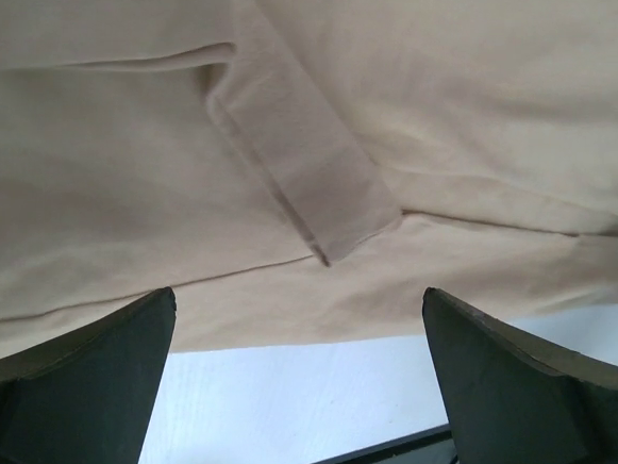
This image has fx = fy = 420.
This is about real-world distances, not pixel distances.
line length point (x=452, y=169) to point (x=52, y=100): 19.1 centimetres
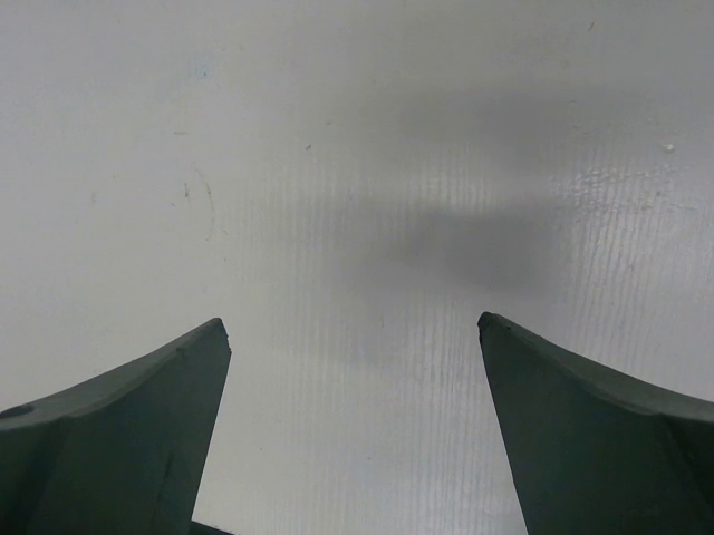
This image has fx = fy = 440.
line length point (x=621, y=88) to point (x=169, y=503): 21.9 centimetres
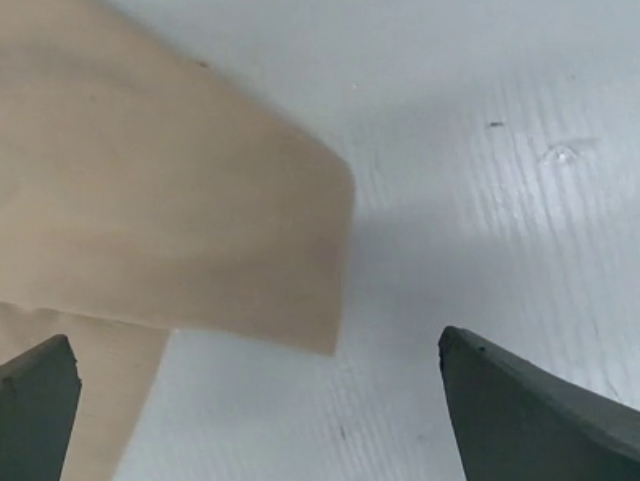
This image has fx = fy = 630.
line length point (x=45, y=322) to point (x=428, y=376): 15.5 centimetres
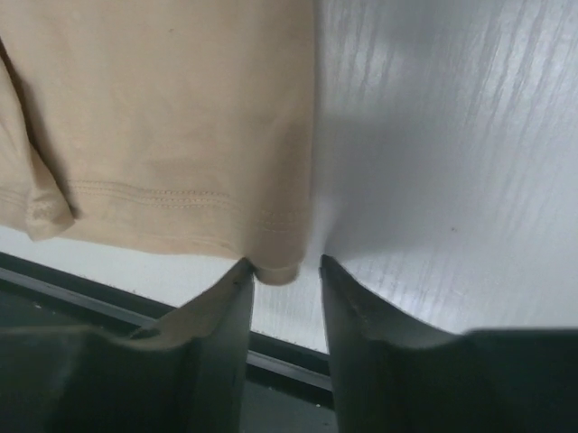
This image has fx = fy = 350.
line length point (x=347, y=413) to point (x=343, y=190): 7.7 centimetres
